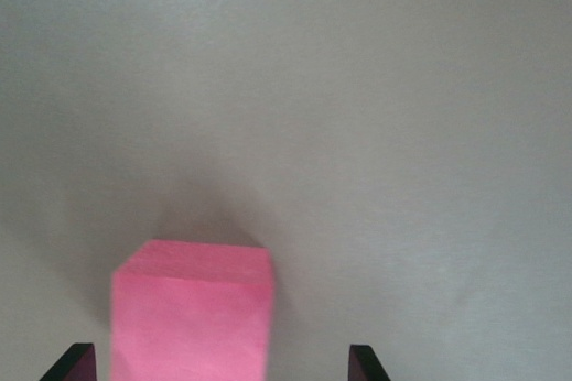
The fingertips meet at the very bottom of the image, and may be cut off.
Say the depth of the pink block. Answer in m. Format: JSON
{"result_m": 0.157}
Which side would I find the pink block on relative to my fingers, left or right? Format: JSON
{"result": "left"}
